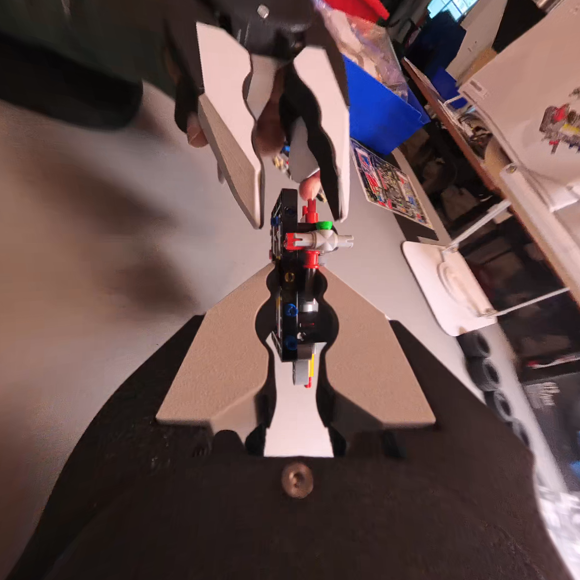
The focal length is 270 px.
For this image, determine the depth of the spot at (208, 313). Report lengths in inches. 3.8 inches
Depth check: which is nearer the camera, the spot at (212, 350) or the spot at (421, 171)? The spot at (212, 350)
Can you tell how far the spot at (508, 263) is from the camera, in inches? 81.2 inches
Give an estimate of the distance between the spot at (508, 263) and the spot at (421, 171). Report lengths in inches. 39.3 inches
